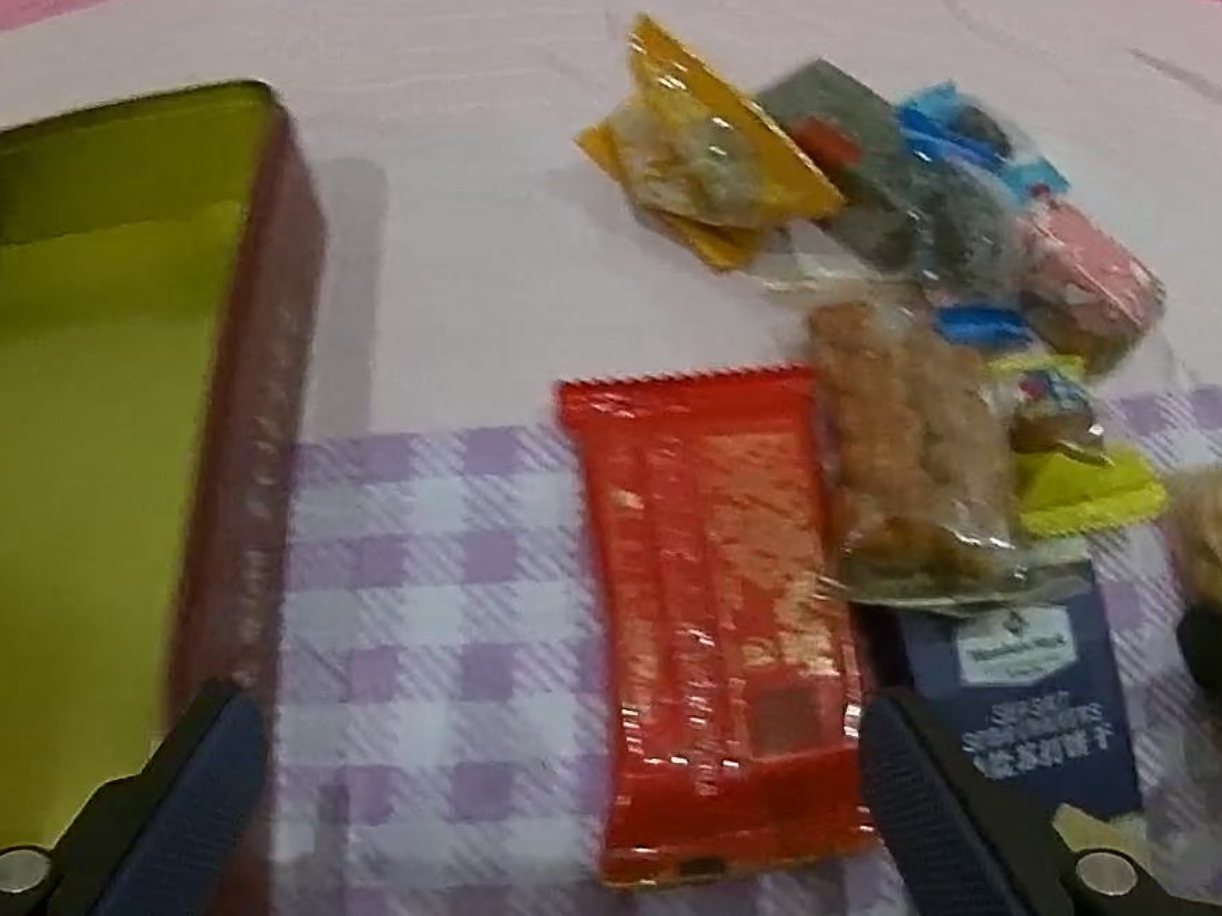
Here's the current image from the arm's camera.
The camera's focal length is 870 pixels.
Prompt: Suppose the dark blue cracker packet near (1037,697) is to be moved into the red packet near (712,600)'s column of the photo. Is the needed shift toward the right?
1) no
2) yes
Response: 1

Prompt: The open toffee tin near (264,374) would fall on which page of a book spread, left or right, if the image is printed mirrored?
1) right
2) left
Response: 1

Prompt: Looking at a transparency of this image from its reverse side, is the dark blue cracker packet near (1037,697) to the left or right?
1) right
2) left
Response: 2

